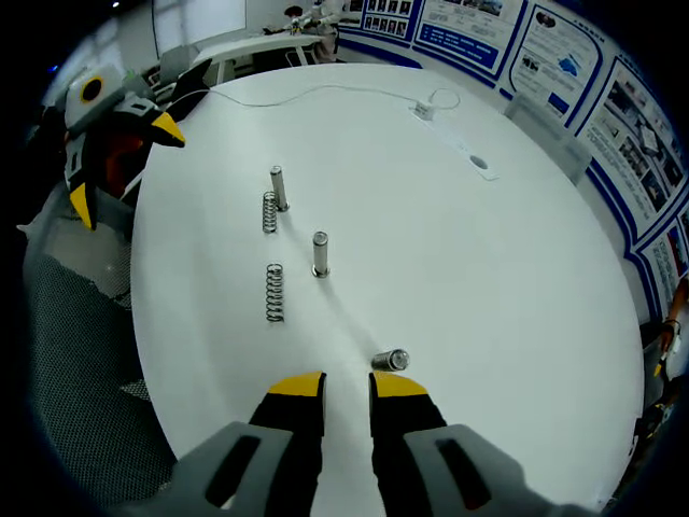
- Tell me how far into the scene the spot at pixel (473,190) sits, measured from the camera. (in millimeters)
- Around 310 millimeters.
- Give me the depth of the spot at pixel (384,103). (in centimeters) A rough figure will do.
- Around 42 centimeters.
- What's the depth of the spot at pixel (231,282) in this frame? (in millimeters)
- Around 203 millimeters.
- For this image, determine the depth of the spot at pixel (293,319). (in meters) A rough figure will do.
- Around 0.20 meters.
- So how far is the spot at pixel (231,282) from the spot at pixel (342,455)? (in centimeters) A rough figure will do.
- Around 19 centimeters.
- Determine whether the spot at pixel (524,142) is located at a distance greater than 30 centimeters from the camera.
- Yep.
